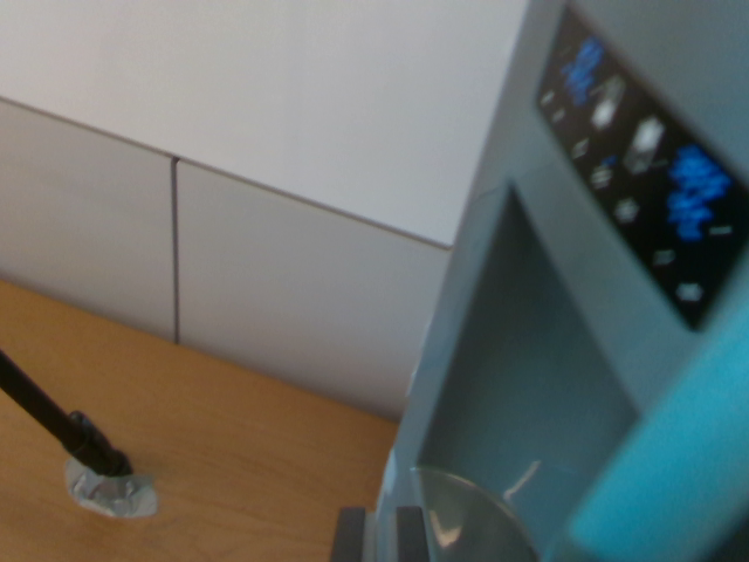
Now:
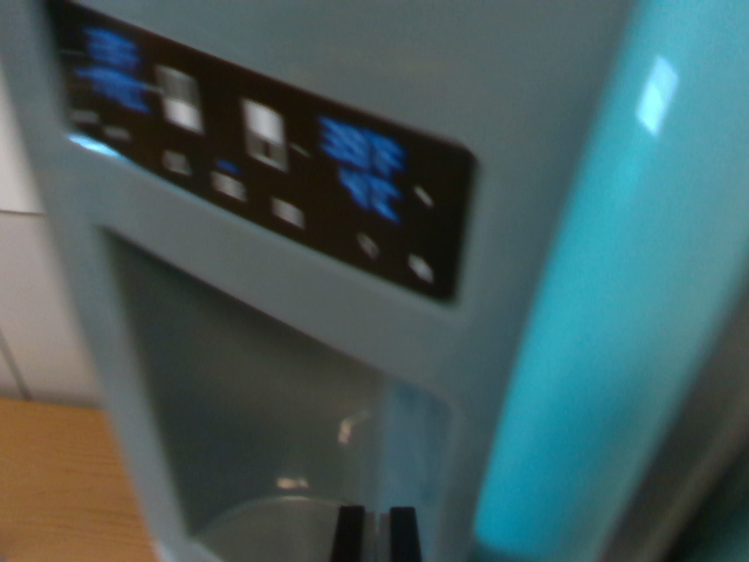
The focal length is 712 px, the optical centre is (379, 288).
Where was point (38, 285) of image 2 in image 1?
[239, 244]
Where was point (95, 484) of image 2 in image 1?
[242, 429]
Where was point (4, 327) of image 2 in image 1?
[191, 274]
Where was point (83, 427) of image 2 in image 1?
[234, 379]
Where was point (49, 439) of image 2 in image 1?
[204, 382]
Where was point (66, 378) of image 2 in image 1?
[224, 333]
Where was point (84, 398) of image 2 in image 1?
[233, 355]
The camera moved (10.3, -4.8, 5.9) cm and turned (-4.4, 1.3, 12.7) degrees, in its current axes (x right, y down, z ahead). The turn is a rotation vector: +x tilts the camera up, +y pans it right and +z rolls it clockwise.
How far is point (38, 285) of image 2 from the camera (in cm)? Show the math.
In image 1: (239, 244)
Lens distortion: small
Corrected for the turn = (239, 244) rotated by (4.4, -1.3, -12.7) degrees = (209, 223)
Disparity in x = 209 − 38 = 171 px
Pixels from centre = 209 − 379 = -170 px
Depth = (focal length × move right − pixels from centre × move ahead) / disparity = (712 × 10.3 − (-170) × 5.9) / 171 = (7333.6 − (-1003)) / 171 = 8336.6 / 171 = 48.8 cm
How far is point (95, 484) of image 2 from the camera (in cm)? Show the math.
In image 1: (242, 429)
Lens distortion: small
Corrected for the turn = (242, 429) rotated by (4.4, -1.3, -12.7) degrees = (255, 402)
Disparity in x = 255 − 95 = 160 px
Pixels from centre = 255 − 379 = -124 px
Depth = (focal length × move right − pixels from centre × move ahead) / disparity = (712 × 10.3 − (-124) × 5.9) / 160 = (7333.6 − (-731.6)) / 160 = 8065.2 / 160 = 50.4 cm
